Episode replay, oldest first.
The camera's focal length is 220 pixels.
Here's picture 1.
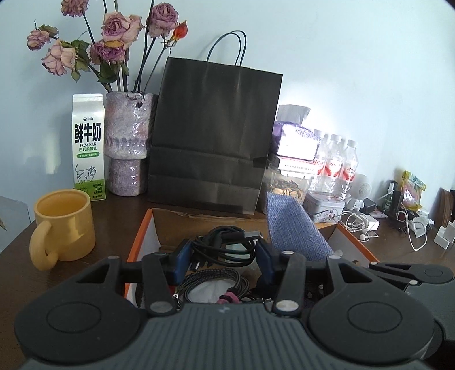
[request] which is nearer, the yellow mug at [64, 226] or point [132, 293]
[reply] point [132, 293]
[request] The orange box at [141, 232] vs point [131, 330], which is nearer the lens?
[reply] point [131, 330]
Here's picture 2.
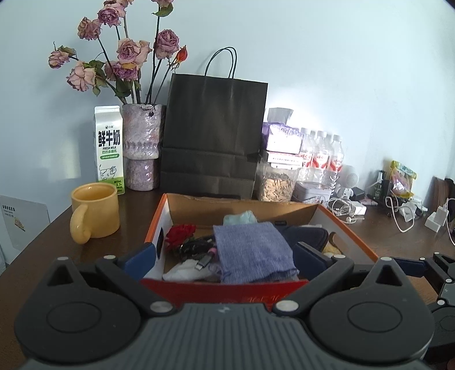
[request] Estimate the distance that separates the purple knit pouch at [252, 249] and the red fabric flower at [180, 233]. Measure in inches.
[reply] about 4.5 inches
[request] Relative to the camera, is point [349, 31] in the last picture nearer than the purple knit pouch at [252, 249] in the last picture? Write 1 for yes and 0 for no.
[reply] 0
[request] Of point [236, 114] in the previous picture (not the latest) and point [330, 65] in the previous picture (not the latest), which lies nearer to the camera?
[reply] point [236, 114] in the previous picture (not the latest)
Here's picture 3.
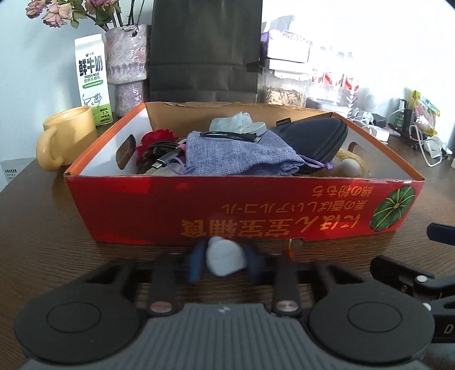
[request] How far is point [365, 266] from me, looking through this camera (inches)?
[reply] about 6.2 inches
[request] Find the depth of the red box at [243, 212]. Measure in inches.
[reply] about 5.9 inches
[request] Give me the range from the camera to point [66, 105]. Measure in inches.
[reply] about 21.8 inches
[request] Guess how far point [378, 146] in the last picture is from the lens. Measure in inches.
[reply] about 9.1 inches
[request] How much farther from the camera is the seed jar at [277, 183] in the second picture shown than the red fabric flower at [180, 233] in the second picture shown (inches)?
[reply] about 10.8 inches
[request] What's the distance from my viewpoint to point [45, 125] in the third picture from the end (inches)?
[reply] about 19.1 inches
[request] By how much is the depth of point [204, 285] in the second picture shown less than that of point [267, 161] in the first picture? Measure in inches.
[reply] 11.4 inches
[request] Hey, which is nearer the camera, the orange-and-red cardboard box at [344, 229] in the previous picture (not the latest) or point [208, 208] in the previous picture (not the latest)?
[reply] the orange-and-red cardboard box at [344, 229] in the previous picture (not the latest)
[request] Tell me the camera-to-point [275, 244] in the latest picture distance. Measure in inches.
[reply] about 7.0 inches
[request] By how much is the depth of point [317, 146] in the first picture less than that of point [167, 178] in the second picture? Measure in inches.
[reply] 4.5 inches
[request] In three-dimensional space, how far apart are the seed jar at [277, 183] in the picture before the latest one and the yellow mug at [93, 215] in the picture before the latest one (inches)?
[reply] about 18.1 inches
